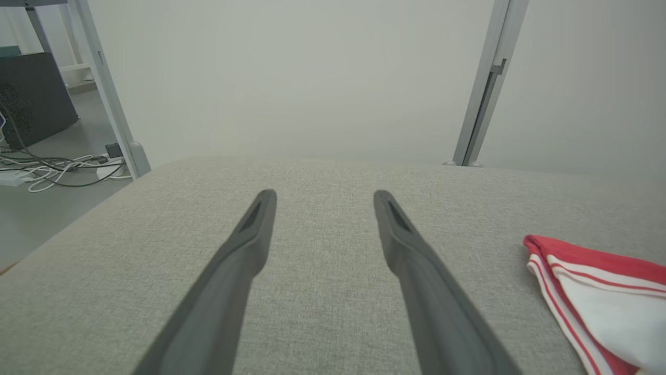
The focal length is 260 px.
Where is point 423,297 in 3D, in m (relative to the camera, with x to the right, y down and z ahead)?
(0.023, 0.030, 0.064)

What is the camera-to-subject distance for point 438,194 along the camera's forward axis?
0.332 m

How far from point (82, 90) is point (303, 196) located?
344.5 centimetres

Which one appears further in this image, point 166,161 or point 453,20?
point 166,161

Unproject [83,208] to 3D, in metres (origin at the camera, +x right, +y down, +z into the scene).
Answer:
(-0.928, 0.113, 0.904)

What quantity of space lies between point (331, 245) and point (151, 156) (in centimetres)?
89.5

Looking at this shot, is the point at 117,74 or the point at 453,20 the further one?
the point at 117,74

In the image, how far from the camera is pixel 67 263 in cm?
23.2

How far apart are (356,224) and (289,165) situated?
185mm

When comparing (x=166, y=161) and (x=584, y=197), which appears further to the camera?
(x=166, y=161)

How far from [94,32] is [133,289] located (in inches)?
34.22

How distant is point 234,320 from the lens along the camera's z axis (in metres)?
0.065

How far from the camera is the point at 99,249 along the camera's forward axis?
249 millimetres

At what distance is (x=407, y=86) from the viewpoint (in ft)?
2.092

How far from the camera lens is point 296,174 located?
0.385 m

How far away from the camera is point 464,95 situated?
0.632 m

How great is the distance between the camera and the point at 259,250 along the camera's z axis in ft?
0.265

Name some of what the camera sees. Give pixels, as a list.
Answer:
- dark cabinet [36, 99]
